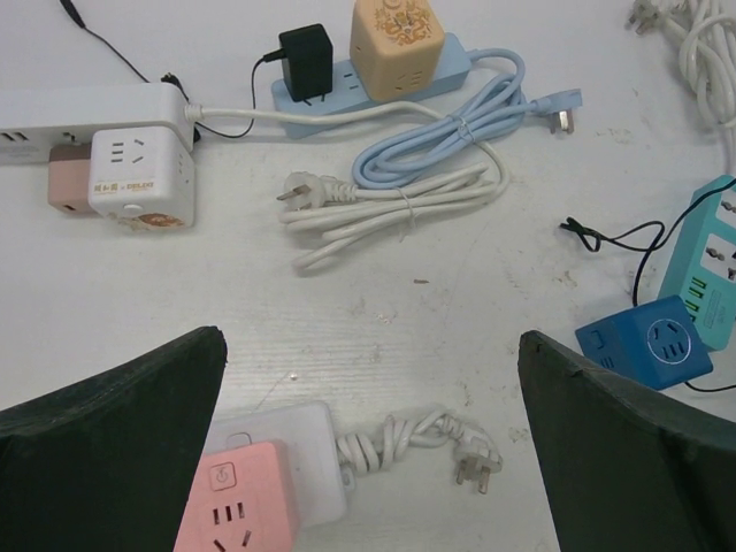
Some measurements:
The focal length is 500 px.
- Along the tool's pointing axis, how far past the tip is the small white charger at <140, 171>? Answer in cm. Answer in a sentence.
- The approach-axis offset between the TCP and the small white charger at <140, 171> is 18.8 centimetres.
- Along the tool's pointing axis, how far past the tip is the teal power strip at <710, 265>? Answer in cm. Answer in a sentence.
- The approach-axis offset between the TCP and the teal power strip at <710, 265> is 18.8 centimetres.
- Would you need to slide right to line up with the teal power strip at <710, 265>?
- Yes.
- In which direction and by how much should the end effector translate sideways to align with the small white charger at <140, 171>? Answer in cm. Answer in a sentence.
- In the left-right direction, the small white charger at <140, 171> is displaced from the claw by 16.5 centimetres to the left.
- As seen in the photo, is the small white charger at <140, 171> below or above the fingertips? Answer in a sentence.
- In the photo, the small white charger at <140, 171> is above the fingertips.
